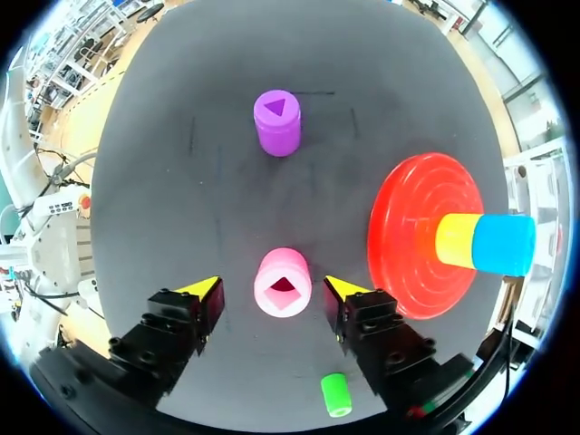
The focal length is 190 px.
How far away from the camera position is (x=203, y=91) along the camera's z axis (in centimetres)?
17.2

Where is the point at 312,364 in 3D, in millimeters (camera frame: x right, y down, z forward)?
(35, 164, 155)

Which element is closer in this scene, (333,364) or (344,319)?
(344,319)

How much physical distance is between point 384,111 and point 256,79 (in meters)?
0.139

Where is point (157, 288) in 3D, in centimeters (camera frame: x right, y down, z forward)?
(-13.8, 8.6, 17.1)

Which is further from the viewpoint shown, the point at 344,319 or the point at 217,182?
the point at 217,182

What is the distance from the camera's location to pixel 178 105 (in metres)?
0.174

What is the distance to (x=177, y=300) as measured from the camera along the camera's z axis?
0.071 m

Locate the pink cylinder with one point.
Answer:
(282, 282)

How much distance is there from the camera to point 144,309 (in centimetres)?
17.2

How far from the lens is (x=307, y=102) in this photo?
16.3cm

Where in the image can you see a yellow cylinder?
(460, 239)

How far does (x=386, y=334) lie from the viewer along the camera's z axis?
0.054m

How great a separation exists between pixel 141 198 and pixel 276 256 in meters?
0.165

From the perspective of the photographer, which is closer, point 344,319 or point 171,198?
point 344,319

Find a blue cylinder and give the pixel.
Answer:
(503,246)

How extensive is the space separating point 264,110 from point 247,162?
0.063 metres

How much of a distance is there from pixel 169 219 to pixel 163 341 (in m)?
0.144

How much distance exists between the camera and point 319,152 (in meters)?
0.161

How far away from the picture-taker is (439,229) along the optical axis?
0.126 metres
